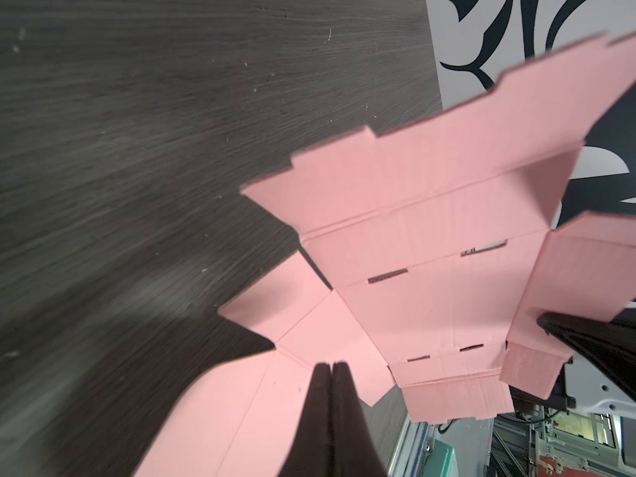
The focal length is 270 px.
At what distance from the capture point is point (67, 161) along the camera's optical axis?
0.105m

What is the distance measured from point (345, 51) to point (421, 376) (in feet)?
0.945

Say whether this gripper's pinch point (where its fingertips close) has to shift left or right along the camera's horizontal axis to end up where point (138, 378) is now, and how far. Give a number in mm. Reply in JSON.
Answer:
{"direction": "left", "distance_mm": 82}

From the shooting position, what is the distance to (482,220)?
104 millimetres

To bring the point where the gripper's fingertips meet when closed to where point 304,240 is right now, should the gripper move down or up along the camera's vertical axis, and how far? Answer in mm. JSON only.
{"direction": "up", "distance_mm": 46}

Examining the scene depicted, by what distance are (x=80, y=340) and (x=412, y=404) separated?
272mm

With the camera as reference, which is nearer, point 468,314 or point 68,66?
point 68,66

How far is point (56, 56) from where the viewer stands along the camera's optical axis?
10.1 centimetres

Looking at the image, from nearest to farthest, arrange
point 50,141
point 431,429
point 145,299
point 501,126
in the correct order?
point 501,126
point 50,141
point 145,299
point 431,429

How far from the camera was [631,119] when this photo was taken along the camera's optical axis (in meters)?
0.396

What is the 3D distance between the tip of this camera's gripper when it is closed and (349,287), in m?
0.049

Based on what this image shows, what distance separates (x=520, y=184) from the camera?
9.0cm

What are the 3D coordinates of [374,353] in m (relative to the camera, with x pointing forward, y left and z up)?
(0.206, -0.044, -0.081)

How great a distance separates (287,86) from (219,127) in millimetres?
68

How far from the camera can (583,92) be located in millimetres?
62

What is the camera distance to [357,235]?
0.353ft

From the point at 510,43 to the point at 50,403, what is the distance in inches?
25.87

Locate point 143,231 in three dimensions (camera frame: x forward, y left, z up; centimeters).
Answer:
(12.4, 7.8, 0.3)

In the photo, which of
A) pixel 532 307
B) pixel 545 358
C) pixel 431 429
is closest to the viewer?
pixel 532 307

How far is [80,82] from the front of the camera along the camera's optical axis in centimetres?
10.7

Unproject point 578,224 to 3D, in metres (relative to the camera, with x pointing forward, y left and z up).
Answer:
(0.102, -0.105, 0.005)

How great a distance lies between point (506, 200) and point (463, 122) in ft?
0.147

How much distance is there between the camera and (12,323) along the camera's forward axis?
0.314ft

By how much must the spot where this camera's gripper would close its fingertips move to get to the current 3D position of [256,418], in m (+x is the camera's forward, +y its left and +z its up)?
(0.047, 0.035, -0.040)

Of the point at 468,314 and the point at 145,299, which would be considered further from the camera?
the point at 468,314

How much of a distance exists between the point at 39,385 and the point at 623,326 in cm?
25.9

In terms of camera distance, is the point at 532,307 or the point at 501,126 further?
the point at 532,307
